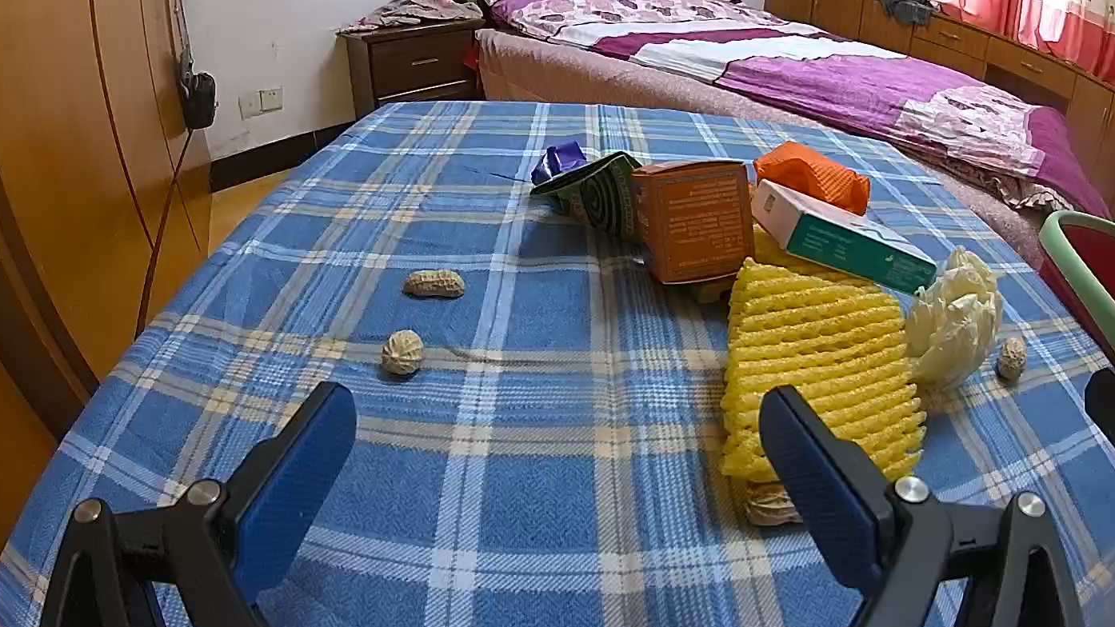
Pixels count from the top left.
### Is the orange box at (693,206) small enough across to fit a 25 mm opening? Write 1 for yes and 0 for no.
0

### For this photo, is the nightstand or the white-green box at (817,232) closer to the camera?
The white-green box, it seems.

